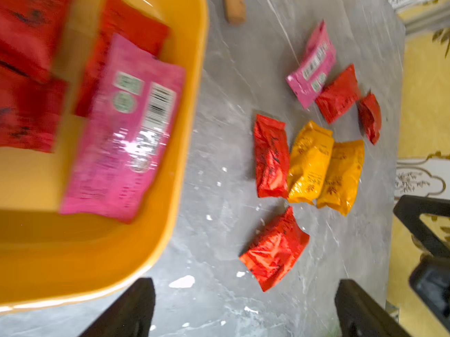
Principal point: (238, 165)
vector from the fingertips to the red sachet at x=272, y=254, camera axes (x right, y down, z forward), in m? [0.041, 0.061, 0.200]
